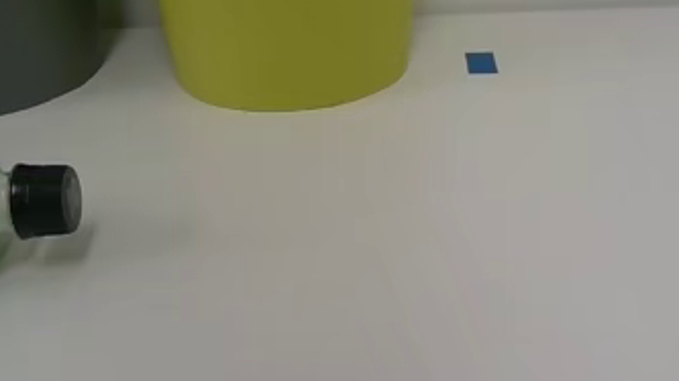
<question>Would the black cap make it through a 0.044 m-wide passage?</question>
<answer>yes</answer>
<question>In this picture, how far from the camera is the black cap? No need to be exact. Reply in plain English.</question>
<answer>Maybe 0.33 m.</answer>
